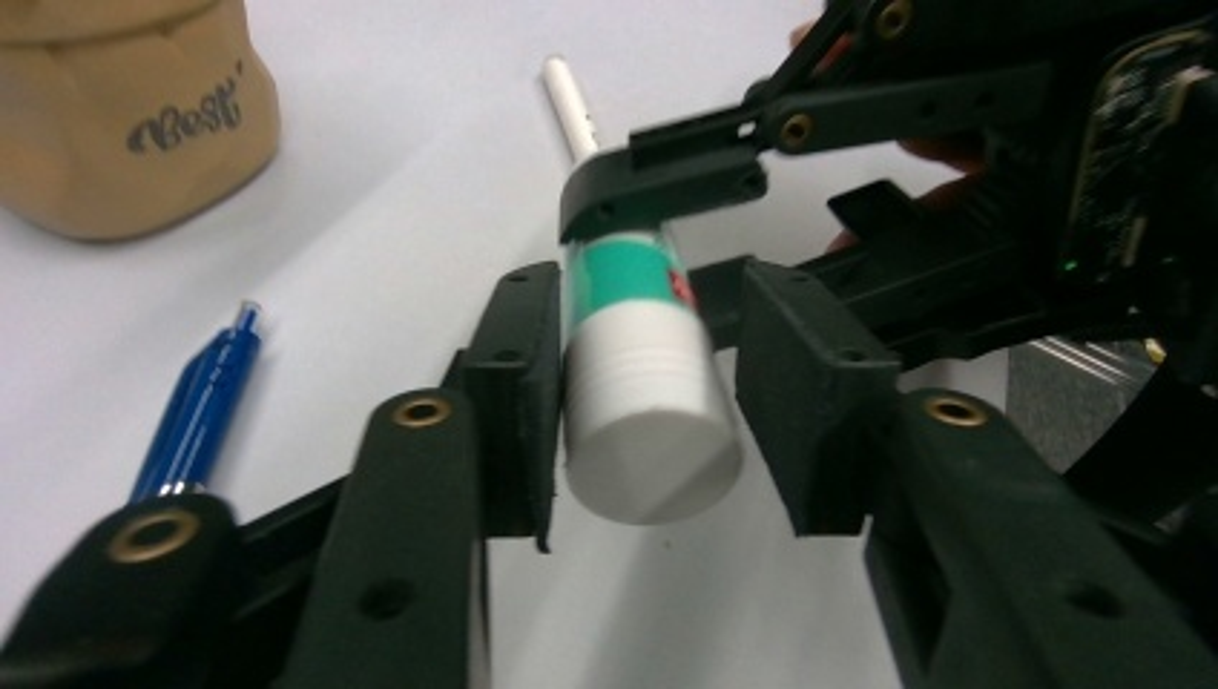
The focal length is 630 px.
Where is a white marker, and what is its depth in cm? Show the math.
Pixel: (653, 449)
Edge pixels: (567, 377), (719, 377)
Span in pixels = 719 - 567 = 152 px
True span ≈ 2.0 cm
Distance = focal length × true span / span in pixels = 630 × 2.0 / 152 = 8.3 cm
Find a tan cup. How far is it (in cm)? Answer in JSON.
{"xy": [136, 87], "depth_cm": 15.7}
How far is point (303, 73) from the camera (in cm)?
24.9
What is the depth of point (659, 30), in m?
0.32
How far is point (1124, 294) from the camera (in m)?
0.13
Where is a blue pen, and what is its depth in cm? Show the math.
Pixel: (196, 420)
Edge pixels: (172, 394), (231, 418)
Span in pixels = √((231 - 172)² + (418 - 394)²) = 64 px
True span ≈ 1.6 cm
Distance = focal length × true span / span in pixels = 630 × 1.6 / 64 = 15.8 cm
